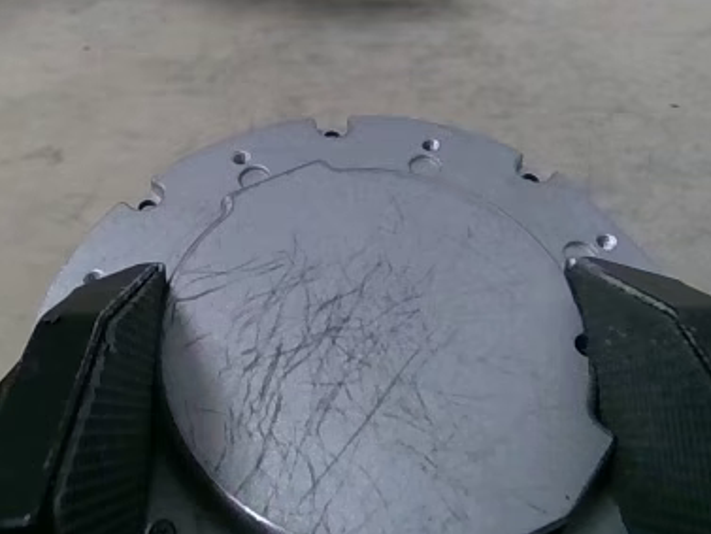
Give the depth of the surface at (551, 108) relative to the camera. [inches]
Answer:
Depth: 7.4 inches.
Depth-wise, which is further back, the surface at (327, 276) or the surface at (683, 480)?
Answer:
It would be the surface at (327, 276).
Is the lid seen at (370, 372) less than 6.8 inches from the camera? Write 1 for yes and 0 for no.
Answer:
1
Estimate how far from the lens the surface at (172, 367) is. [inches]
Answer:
The surface at (172, 367) sits about 3.8 inches away.
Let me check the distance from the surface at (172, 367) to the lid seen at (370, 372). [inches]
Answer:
About 1.0 inches.
